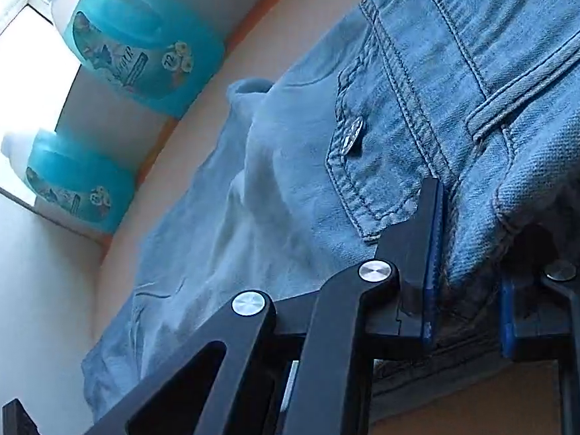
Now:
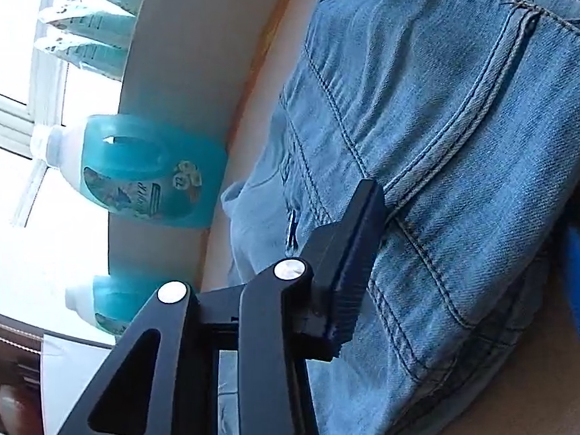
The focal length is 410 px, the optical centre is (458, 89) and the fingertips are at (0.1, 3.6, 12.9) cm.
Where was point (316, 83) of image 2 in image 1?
out of view
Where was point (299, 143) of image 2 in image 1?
[394, 51]
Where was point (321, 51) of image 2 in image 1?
out of view
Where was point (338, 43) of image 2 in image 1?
out of view
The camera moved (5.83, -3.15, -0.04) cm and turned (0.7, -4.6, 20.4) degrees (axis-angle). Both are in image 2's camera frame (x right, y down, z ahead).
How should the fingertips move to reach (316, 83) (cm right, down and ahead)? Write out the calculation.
Same point in image 1: out of view, so can't triangulate
Estimated depth: about 18.7 cm
Right of the camera: about -6.8 cm
Down from the camera: about -0.3 cm
Offset = (right, down, depth) - fingertips = (-6.8, -0.3, 18.7) - (0.1, 3.6, 12.9) = (-6.9, -3.9, 5.8) cm
Between the fingers? no
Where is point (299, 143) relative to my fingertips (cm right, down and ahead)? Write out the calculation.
Same point in image 1: (394, 51)
Lens distortion: too large to triangulate
Estimated depth: about 18.4 cm
Right of the camera: about -7.6 cm
Down from the camera: about 2.6 cm
Offset = (right, down, depth) - fingertips = (-7.6, 2.6, 18.4) - (0.1, 3.6, 12.9) = (-7.7, -1.0, 5.5) cm
Between the fingers? no
